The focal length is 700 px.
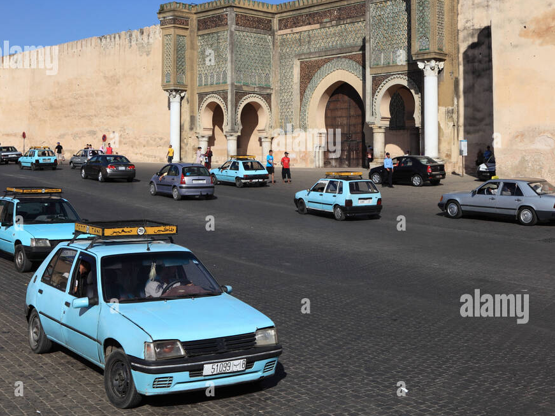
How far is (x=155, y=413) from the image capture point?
19.6 feet

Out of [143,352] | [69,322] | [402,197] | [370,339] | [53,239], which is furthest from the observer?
[402,197]

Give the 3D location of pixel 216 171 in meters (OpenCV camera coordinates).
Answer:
(-2.81, -1.71, 32.32)

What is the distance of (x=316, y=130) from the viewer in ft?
135

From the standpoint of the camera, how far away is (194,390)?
6.29 meters

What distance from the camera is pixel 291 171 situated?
39323 mm

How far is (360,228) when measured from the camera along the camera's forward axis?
18.8 m

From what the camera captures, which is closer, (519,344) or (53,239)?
(519,344)

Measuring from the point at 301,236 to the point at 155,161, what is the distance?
3470cm

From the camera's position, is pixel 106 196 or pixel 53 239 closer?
pixel 53 239

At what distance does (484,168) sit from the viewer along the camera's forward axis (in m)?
29.2

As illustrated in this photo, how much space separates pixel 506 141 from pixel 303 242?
14692mm

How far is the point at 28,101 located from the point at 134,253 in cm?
6471

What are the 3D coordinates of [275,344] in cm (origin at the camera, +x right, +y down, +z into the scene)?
(-1, 119, 623)

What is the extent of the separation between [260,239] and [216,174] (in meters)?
15.8

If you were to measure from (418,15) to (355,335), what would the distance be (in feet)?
86.6

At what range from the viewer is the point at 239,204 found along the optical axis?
24463 millimetres

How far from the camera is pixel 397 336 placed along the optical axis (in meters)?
8.24

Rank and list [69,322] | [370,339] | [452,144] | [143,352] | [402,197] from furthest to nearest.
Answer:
[452,144], [402,197], [370,339], [69,322], [143,352]

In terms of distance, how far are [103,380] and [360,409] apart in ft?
8.12

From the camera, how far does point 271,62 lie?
43.6 meters

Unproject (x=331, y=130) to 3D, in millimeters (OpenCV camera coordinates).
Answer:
(3185, -4571, 40937)

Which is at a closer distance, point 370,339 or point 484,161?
point 370,339
